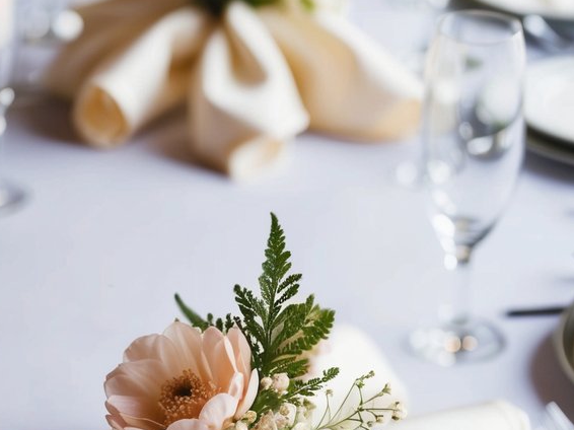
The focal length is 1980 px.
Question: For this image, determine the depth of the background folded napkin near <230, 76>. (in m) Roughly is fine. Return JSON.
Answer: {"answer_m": 2.0}

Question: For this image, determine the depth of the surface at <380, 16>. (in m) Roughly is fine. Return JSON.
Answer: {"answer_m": 2.4}

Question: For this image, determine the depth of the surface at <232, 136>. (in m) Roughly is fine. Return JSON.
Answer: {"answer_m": 2.0}

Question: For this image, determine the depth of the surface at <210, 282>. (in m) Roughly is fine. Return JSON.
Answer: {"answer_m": 1.8}

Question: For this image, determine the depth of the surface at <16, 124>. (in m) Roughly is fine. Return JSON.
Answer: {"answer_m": 2.1}

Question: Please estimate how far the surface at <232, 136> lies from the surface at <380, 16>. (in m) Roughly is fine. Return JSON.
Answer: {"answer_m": 0.5}

